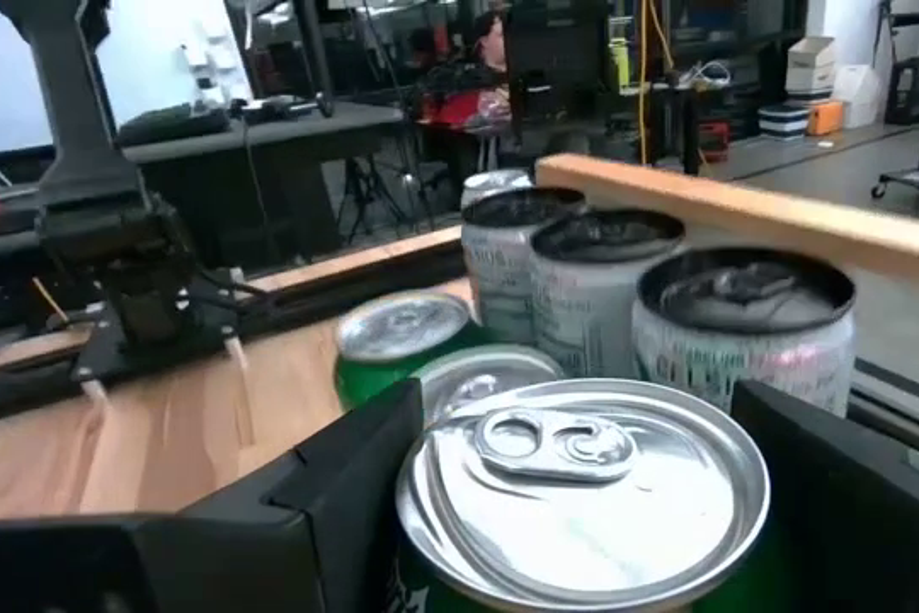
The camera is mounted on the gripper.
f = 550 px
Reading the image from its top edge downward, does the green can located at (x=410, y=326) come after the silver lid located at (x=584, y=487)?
no

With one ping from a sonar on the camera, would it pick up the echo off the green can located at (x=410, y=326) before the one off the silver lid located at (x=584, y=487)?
no

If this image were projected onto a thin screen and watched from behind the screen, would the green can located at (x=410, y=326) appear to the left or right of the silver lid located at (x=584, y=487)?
right

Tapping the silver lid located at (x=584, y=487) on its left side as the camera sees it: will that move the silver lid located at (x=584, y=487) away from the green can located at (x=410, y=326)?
yes

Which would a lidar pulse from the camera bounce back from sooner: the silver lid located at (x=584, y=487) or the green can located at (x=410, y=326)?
the silver lid

